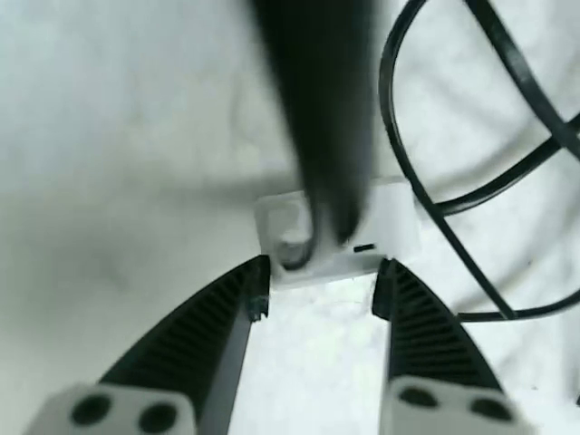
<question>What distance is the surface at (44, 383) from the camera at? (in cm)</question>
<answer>From the viewpoint of this photo, the surface at (44, 383) is 15.3cm away.</answer>
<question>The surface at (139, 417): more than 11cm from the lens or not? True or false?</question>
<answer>false</answer>
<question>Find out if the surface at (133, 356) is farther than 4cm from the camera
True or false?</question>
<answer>true</answer>
